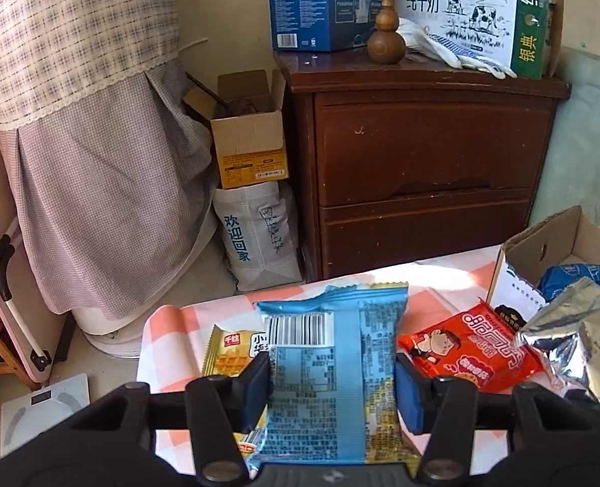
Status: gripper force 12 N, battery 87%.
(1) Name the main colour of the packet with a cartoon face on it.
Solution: The packet with the cartoon face is mainly red.
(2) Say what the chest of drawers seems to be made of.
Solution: It seems to be made of wood.
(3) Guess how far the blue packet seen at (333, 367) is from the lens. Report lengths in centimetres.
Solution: 13.4
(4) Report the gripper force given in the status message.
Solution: The gripper force is 12 N.
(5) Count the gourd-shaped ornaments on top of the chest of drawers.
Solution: There is one gourd-shaped ornament.
